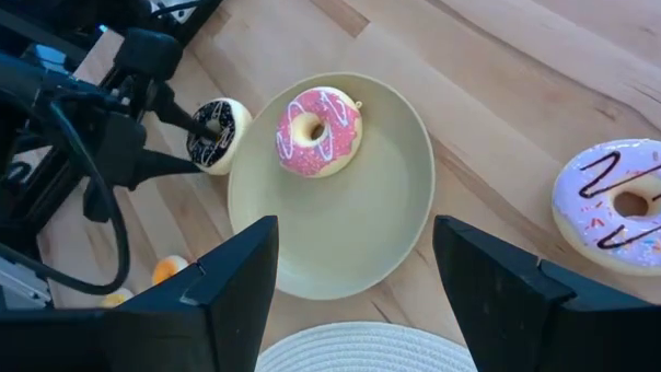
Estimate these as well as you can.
Would shifting the pink donut @ (316, 130) to the left, in the camera's view, reduce its clearance from the purple-white donut @ (626, 202)?
no
Which way, right or left, should you tell someone standing in front of the camera and facing it to turn so the purple-white donut @ (626, 202) is straight ahead?
left
Is the sign of range_to(the pink donut @ (316, 130)) minus range_to(the purple-white donut @ (626, 202)) positive or negative?
positive
